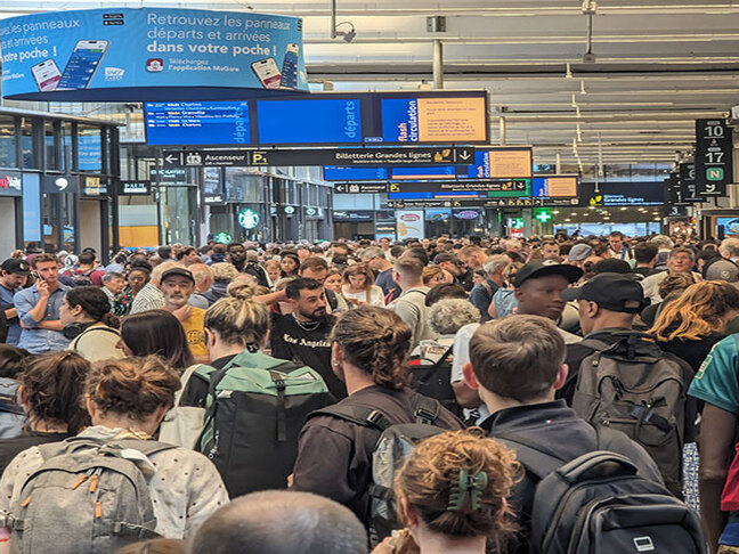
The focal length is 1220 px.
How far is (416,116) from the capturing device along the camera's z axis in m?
17.1

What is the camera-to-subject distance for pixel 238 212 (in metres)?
42.8

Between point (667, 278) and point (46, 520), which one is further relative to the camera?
point (667, 278)

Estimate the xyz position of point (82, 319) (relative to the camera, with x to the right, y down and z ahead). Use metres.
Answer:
(-1.47, 0.22, 6.32)

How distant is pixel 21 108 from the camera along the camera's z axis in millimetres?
27344

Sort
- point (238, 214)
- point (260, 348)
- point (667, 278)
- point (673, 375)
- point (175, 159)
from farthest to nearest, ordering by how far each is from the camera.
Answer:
point (238, 214) → point (175, 159) → point (667, 278) → point (260, 348) → point (673, 375)

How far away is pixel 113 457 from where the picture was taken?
332cm

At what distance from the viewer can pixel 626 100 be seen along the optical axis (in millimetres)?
29337

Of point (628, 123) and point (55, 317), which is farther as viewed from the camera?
point (628, 123)

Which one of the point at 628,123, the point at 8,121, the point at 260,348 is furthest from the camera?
the point at 628,123

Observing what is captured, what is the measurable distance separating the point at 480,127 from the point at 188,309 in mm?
10084

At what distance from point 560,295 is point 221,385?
2161 millimetres

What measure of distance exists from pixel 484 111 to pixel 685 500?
12478 mm

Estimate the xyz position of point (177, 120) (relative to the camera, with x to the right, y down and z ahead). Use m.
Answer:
(-2.71, -2.21, 17.29)

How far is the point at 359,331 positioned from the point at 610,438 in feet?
4.00

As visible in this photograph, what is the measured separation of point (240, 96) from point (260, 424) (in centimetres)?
761

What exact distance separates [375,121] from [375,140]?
0.28 metres

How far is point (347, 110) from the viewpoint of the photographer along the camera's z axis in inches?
673

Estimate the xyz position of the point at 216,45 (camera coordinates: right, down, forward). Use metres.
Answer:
(-1.32, -1.99, 10.54)

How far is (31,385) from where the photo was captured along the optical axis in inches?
157

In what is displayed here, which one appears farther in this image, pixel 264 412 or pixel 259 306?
pixel 259 306

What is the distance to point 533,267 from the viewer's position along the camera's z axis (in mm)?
6118

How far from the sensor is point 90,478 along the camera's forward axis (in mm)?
3222
